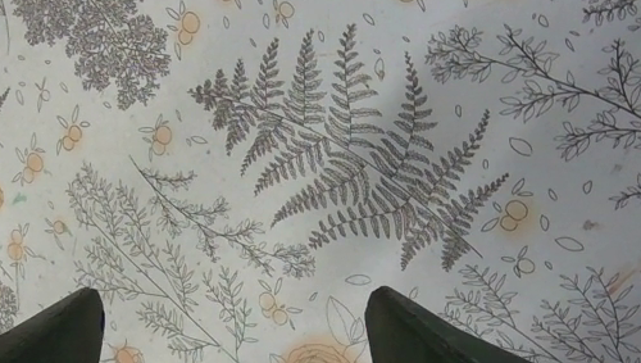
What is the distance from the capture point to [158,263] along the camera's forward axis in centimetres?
30.1

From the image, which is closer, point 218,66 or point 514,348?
point 514,348

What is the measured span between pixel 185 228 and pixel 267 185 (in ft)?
0.18

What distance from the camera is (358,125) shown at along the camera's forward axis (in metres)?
0.27

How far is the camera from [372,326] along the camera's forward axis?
146 mm

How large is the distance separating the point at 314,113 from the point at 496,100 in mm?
80

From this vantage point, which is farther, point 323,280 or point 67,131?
point 67,131

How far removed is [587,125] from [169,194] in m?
0.20

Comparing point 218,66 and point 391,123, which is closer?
point 391,123

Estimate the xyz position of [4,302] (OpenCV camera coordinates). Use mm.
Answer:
(-209, 79, 336)

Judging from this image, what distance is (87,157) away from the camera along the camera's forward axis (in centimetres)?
31.1

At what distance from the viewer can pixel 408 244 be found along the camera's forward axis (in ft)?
0.86

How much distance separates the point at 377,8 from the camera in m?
0.26

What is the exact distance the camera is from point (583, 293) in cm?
24.5

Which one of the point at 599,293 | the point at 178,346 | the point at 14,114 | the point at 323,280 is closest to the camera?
the point at 599,293

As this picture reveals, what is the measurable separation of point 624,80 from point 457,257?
0.10 metres

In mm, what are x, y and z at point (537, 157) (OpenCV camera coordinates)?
(89, -9, 248)

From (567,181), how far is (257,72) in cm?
14.8

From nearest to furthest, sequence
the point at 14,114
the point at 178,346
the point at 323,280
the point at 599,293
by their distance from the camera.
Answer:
the point at 599,293
the point at 323,280
the point at 178,346
the point at 14,114

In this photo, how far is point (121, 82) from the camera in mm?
303

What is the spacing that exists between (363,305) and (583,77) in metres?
0.13

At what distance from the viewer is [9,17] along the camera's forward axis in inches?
12.70

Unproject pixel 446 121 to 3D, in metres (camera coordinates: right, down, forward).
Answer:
(0.054, -0.026, 0.257)
